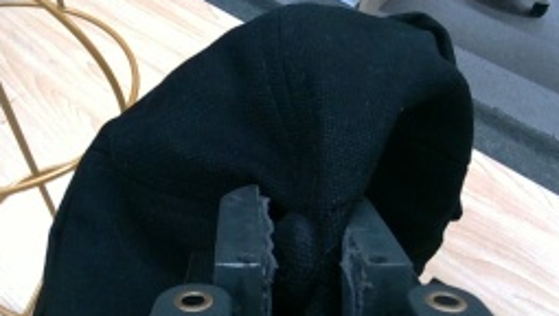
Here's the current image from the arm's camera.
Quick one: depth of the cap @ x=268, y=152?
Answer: 11.0 centimetres
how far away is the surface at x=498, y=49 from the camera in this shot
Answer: 166.6 centimetres
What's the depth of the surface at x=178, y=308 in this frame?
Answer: 6.7 centimetres
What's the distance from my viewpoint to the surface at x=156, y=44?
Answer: 57.4 centimetres
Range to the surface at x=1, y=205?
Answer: 40.9 centimetres
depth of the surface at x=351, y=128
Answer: 9.7 centimetres
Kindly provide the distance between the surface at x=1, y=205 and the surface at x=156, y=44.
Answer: 26.2 centimetres
